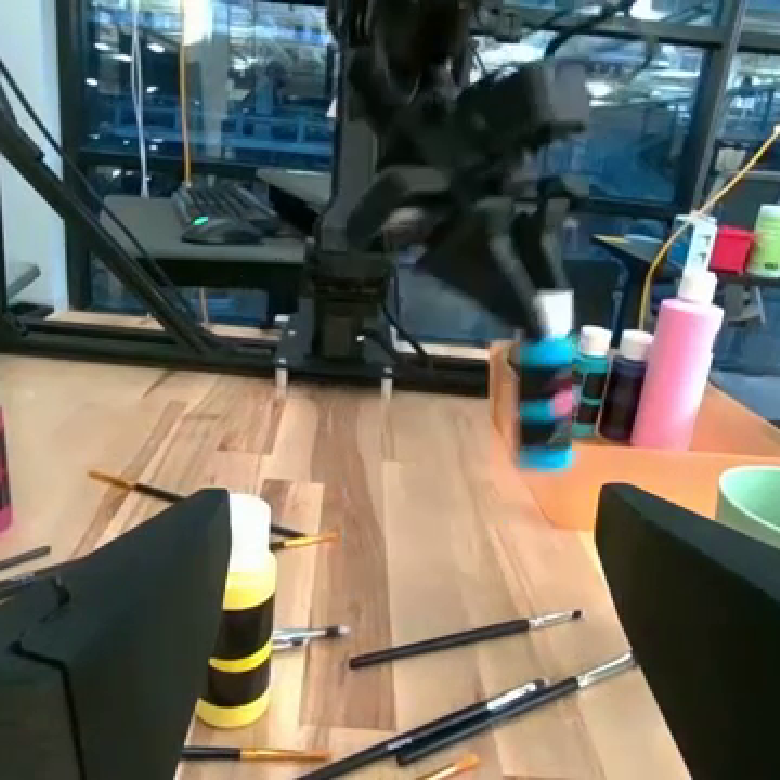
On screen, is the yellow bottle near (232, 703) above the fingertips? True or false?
false

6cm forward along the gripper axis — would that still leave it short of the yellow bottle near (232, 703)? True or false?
true

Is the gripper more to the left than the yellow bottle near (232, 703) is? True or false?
false

